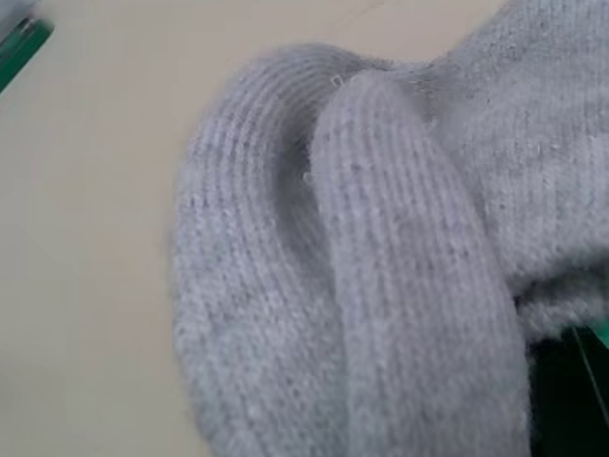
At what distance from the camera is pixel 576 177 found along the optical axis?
0.201 ft

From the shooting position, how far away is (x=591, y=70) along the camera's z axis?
0.235ft

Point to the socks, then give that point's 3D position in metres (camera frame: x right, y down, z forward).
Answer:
(401, 255), at (0.009, 0.002, 0.058)

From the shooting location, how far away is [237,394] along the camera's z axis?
60 mm

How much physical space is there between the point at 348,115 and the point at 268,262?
0.060 ft

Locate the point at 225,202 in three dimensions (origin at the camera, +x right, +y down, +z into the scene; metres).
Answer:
(-0.008, -0.003, 0.065)

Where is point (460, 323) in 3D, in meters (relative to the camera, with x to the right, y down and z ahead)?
(0.014, 0.008, 0.057)

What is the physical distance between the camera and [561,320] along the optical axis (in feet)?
0.21

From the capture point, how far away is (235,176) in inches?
2.64

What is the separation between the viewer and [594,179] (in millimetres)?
60

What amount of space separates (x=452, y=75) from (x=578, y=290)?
0.146 feet

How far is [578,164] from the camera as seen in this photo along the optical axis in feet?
0.20

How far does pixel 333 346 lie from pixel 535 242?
0.072 feet

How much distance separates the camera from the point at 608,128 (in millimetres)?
64
